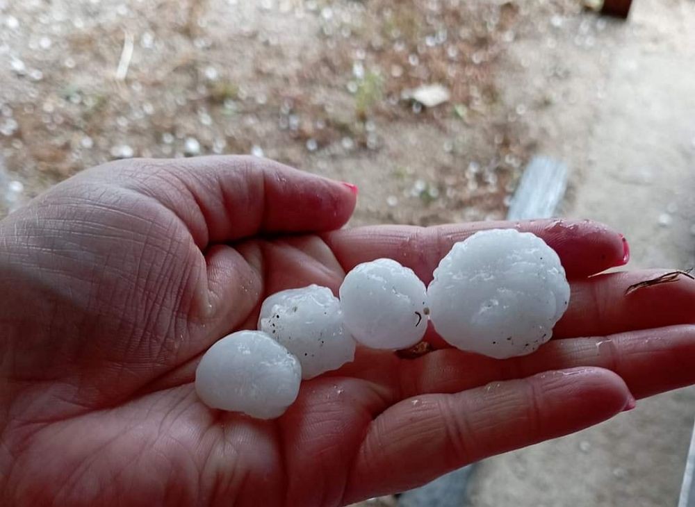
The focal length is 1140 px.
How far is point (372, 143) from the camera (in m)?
1.354
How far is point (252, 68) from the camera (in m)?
1.431
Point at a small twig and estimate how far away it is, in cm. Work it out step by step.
Location: (125, 56)
Opposite edges: (120, 80), (129, 33)
Span in pixels = √((129 - 120)² + (80 - 33)²) = 48 px
Actual span ≈ 6.0 cm
Distance from the camera = focal length · actual span / span in pixels = 1140 · 6.0 / 48 = 142.5 cm
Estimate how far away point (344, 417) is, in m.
0.828
